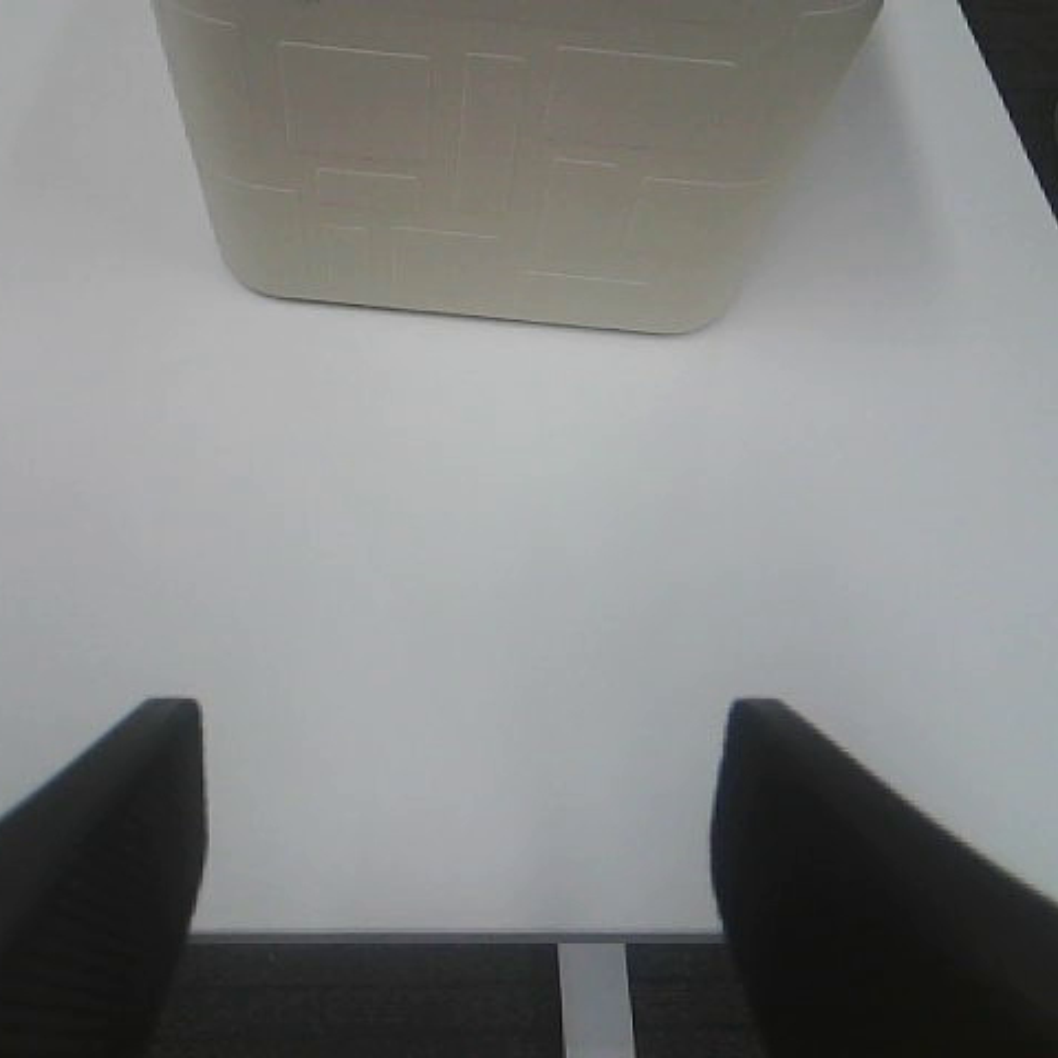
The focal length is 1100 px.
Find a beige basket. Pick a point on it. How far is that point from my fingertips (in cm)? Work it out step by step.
Where the fingertips would meet: at (462, 777), depth: about 12.0 cm
Beige basket: at (516, 153), depth: about 37.2 cm
Ahead = object depth - fingertip depth = 37.2 - 12.0 = 25.2 cm
Right of the fingertips: about 1.9 cm
Down from the fingertips: about -14.5 cm
Straight-line distance = sqrt(ahead^2 + right^2 + down^2) = sqrt(25.2^2 + 1.9^2 + (-14.5)^2) = 29.1 cm
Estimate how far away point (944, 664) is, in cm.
38.8
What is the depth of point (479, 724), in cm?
36.7
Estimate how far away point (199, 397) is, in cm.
43.3
